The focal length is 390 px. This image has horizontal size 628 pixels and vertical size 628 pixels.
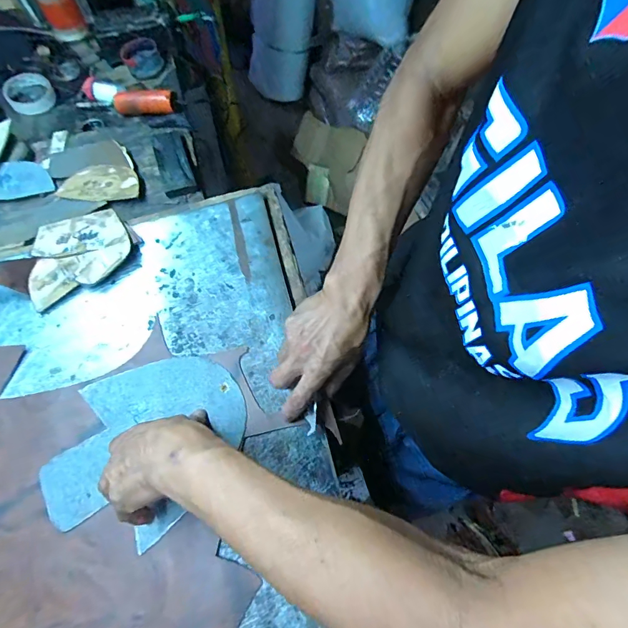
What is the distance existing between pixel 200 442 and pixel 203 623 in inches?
7.94

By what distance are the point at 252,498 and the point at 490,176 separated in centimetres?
24.6

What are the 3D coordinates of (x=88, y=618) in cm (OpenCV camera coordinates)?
(-21.3, 28.7, 36.7)

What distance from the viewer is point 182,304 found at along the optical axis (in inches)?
20.30

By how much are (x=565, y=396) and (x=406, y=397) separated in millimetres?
204

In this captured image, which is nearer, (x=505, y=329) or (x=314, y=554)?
(x=314, y=554)

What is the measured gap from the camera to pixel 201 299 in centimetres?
51.7

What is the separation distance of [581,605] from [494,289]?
15.9 cm

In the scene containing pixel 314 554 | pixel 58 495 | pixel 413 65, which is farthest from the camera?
pixel 58 495

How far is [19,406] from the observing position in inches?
18.26

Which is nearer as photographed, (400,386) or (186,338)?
(400,386)

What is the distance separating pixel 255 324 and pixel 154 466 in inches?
8.85

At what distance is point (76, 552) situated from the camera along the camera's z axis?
1.286 feet

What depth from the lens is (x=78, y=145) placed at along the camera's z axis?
2.285ft

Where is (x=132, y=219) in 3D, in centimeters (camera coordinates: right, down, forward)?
(-27.3, -14.2, 58.4)

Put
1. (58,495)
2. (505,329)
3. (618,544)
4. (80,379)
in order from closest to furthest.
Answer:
(618,544) → (505,329) → (58,495) → (80,379)

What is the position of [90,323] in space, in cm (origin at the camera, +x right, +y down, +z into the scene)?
(-29.3, 1.3, 51.1)

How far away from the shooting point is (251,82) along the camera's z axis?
6.234ft

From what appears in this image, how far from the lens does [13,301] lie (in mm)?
530

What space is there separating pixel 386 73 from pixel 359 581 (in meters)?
1.807

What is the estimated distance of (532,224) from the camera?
0.218 metres

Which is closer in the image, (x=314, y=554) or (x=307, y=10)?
(x=314, y=554)

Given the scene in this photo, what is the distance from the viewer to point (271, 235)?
0.546 metres
